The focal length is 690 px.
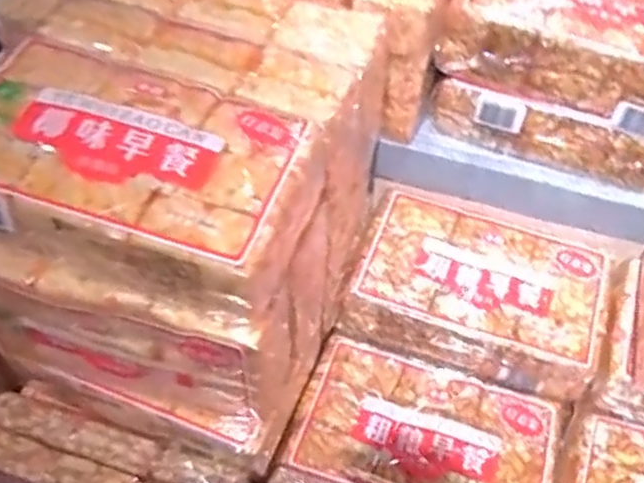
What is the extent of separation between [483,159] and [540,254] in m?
0.106

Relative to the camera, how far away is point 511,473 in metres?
0.579

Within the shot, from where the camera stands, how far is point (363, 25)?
1.785 ft

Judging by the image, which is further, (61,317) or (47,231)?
(61,317)

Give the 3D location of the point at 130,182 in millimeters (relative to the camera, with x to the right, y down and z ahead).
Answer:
(-114, -35, 425)

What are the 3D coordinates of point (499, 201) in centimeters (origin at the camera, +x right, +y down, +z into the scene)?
(17.3, -3.8, 66.9)

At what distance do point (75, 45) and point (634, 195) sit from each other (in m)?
0.476

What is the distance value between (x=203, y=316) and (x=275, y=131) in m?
0.129

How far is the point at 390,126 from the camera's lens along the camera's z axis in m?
0.642

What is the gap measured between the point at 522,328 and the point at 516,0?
0.915ft

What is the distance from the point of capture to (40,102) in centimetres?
45.7

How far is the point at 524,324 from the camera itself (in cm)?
60.4

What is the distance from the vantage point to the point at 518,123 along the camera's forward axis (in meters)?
0.609

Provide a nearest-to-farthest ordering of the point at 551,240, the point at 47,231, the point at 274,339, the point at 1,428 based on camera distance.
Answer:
the point at 47,231
the point at 274,339
the point at 1,428
the point at 551,240

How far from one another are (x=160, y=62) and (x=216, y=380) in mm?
226

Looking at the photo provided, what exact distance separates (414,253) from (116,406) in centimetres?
29.2

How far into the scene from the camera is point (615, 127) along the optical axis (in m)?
0.577

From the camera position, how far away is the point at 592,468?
584 millimetres

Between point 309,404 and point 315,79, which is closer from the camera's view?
point 315,79

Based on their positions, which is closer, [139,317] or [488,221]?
[139,317]

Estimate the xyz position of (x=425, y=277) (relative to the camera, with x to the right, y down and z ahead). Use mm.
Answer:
(95, 34, 629)

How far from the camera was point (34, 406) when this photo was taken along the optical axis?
23.56 inches

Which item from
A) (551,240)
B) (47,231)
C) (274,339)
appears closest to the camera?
(47,231)
